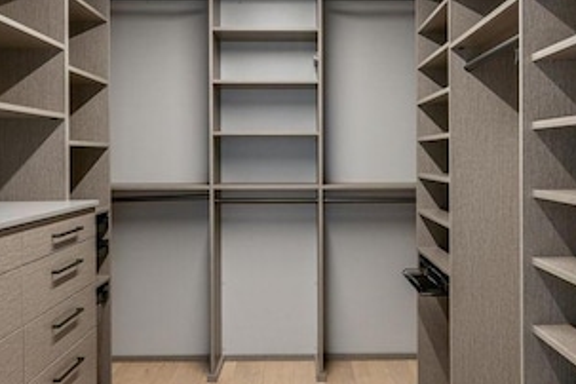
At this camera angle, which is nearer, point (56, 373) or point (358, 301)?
point (56, 373)

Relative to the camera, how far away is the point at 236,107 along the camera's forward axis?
12.6 feet

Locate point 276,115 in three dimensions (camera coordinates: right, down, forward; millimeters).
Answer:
(-61, -444, 3847)

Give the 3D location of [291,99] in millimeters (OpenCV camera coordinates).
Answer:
(25, -531, 3838)

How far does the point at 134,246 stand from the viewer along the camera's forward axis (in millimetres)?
3969

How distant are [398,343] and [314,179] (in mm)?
1064

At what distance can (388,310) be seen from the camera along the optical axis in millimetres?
3917

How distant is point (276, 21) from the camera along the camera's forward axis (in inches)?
150

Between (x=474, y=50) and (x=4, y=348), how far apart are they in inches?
78.0

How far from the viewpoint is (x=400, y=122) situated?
3885mm

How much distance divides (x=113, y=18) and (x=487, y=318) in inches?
105

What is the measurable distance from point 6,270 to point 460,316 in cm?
159

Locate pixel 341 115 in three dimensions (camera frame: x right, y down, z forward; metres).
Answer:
(0.31, -0.45, 3.90)

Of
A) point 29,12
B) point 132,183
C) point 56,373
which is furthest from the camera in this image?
point 132,183

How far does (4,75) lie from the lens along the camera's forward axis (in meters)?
2.79

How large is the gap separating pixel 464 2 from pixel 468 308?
1.21 metres

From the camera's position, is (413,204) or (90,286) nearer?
(90,286)

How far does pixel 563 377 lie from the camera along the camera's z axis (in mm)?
1760

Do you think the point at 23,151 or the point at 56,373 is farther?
the point at 23,151

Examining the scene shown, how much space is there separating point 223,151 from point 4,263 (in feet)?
6.85

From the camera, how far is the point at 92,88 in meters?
3.37

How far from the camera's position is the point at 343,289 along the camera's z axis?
3.93 m

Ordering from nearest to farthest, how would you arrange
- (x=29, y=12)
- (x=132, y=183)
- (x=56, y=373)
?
(x=56, y=373) < (x=29, y=12) < (x=132, y=183)
